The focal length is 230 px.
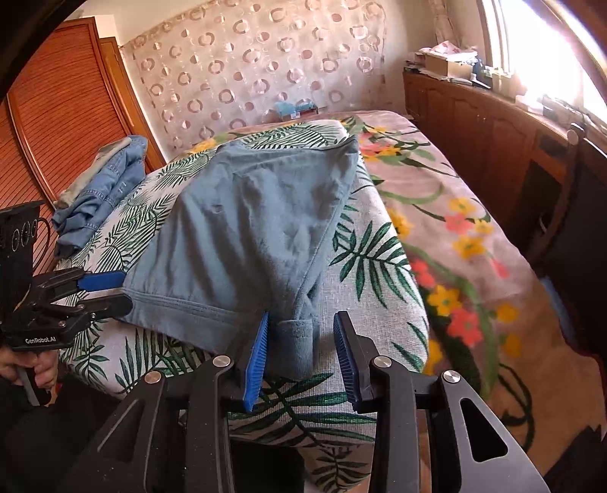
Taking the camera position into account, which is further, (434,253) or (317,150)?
(434,253)

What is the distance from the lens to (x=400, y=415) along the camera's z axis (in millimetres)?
50

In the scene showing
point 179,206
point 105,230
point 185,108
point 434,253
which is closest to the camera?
point 179,206

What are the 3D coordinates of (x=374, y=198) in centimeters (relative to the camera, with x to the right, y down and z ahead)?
(6.4, -5.3, 19.4)

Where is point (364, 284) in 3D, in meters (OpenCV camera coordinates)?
(0.039, 0.016, 0.143)

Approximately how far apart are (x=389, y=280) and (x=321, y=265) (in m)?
0.045

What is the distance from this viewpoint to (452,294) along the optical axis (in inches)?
15.12

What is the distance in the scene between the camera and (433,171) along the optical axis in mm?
665

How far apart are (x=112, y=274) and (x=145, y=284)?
6.6 cm

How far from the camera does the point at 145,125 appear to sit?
5.492 feet

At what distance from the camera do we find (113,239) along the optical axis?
279mm

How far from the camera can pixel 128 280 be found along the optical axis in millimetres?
175

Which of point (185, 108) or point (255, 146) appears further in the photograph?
point (185, 108)

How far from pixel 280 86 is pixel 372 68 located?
2.655 ft

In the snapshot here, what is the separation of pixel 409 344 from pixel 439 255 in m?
0.420

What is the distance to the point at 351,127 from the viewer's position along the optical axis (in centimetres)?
103.8

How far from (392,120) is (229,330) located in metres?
1.315

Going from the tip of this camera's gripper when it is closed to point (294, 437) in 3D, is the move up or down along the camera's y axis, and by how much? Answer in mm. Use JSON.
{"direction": "down", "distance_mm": 56}

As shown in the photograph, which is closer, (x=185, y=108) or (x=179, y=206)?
(x=179, y=206)

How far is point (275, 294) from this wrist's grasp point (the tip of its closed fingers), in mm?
23

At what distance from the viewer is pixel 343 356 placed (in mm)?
87

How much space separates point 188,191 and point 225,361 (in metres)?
0.230

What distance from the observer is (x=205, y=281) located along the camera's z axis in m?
0.159

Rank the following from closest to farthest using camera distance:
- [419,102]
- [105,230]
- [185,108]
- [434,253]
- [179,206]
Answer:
[179,206], [105,230], [434,253], [419,102], [185,108]

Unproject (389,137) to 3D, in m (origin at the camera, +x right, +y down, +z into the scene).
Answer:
(0.389, -0.537, 0.889)

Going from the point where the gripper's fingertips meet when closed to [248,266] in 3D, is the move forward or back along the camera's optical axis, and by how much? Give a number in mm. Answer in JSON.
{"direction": "forward", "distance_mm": 28}

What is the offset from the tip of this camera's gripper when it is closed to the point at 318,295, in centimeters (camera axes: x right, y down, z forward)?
(0.9, -1.4, 1.4)
